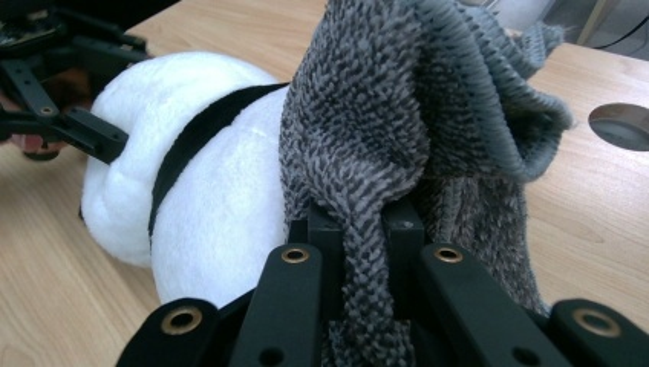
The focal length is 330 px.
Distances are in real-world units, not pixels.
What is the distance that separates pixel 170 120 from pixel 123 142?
0.096 ft

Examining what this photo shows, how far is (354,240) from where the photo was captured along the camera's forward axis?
0.250 feet

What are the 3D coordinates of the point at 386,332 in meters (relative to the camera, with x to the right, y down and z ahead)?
(0.014, 0.033, 0.074)

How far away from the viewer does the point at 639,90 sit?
0.259 metres

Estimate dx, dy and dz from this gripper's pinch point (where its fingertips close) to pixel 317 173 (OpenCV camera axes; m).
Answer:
(-0.010, -0.009, -0.030)

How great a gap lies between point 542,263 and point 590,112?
142 mm

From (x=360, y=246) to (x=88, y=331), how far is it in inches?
8.63

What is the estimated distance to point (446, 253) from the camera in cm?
7.2

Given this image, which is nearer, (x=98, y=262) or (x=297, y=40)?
(x=98, y=262)

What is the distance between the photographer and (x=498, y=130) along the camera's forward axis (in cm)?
7.2

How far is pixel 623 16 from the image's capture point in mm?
1242

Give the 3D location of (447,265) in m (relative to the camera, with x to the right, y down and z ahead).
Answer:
(0.025, 0.017, 0.067)

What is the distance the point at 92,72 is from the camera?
0.228 metres

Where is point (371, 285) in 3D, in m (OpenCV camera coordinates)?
(0.011, 0.023, 0.074)

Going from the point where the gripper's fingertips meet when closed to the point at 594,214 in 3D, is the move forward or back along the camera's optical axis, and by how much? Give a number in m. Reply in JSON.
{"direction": "forward", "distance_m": 0.092}

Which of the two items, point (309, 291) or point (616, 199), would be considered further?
point (616, 199)

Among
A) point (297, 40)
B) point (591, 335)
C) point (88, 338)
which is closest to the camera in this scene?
point (591, 335)

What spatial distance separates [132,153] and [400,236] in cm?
14.0

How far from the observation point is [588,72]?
10.99 inches

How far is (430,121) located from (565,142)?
0.721 ft

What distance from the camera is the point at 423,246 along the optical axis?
75mm

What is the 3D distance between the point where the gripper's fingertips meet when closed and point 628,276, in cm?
17.9

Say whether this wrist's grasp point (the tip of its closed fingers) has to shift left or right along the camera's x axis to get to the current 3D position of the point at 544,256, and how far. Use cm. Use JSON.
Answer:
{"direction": "right", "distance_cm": 12.1}

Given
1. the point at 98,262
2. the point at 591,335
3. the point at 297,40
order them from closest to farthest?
the point at 591,335 < the point at 98,262 < the point at 297,40

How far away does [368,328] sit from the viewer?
74 millimetres

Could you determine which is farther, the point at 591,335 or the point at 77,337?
the point at 77,337

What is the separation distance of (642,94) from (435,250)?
0.301m
